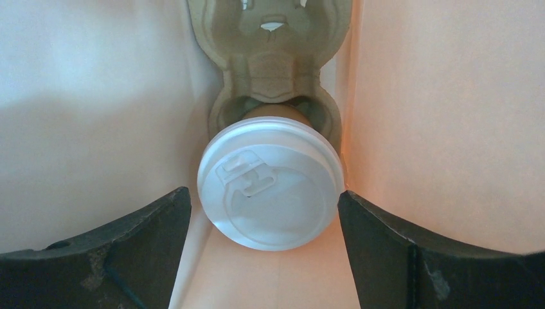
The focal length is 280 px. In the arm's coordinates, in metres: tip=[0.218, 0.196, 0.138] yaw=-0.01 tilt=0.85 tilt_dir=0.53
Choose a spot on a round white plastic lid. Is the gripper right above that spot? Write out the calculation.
Round white plastic lid: at (270, 187)
Spot straight below the gripper: (253, 185)
Offset right in the picture ≈ 0.008 m
Offset up in the picture ≈ -0.002 m
Picture right, in the arm's axes = (cos(yaw), sin(yaw)) = (cos(-0.01), sin(-0.01)) = (1.000, -0.010)
Picture up, in the arm's axes = (-sin(yaw), cos(yaw)) = (0.010, 1.000)
Move = offset right × picture right + offset up × picture up = 0.008 × (1.000, -0.010) + (-0.002) × (0.010, 1.000) = (0.008, -0.002) m
Goal = tip + move = (0.218, 0.196) + (0.008, -0.002) = (0.226, 0.194) m
Length of the move = √(0.008² + (-0.002)²) = 0.008 m
Lined up (within 0.02 m)? 0.008 < 0.02, so yes
